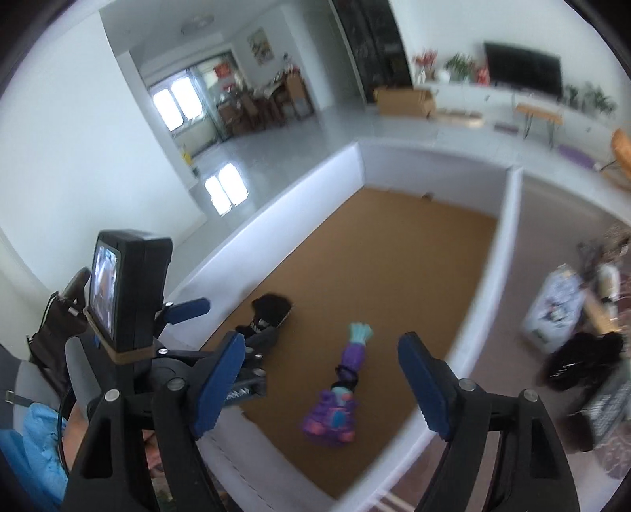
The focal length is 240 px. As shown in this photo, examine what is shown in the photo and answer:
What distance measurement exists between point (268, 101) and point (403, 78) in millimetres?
2280

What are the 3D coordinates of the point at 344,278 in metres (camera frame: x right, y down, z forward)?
(0.039, 0.030, 0.318)

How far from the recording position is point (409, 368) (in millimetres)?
90

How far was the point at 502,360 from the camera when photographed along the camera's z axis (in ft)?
0.598

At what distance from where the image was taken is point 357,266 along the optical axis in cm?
32.7

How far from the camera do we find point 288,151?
8.614 ft

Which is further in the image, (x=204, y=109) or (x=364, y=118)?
(x=204, y=109)

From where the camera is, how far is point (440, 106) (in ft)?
7.341

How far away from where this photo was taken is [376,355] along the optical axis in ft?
0.763

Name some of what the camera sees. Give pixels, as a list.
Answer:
- dark bag [581,361]

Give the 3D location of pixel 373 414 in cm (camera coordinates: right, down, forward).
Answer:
(5.4, 14.7, 18.9)

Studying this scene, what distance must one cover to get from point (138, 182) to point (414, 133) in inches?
93.84

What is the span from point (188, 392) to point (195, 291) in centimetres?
24.4

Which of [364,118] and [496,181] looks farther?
[364,118]

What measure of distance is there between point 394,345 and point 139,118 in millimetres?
1911

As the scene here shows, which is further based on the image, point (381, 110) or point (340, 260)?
point (381, 110)

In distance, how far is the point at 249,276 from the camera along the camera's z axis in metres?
0.341

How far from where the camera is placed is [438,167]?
0.346 meters
